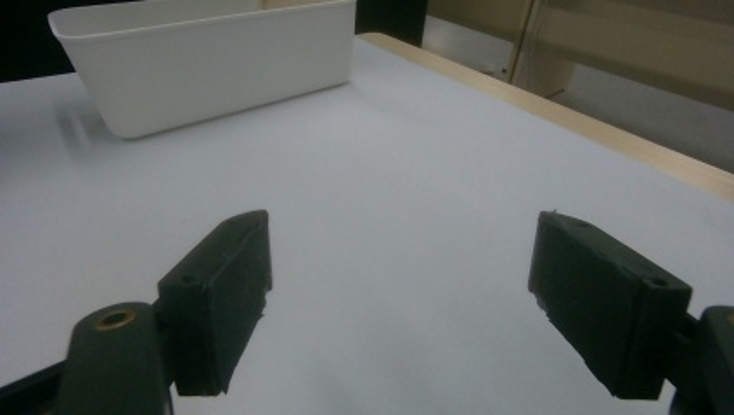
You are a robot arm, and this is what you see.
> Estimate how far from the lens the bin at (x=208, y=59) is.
34.0 centimetres from the camera.
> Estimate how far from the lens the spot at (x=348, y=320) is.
21.1 centimetres from the camera.
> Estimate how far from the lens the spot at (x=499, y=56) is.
241.9 centimetres from the camera.
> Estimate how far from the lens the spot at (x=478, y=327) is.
21.1 centimetres from the camera.
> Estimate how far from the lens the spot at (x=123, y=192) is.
28.8 centimetres from the camera.
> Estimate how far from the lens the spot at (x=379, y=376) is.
18.8 centimetres from the camera.
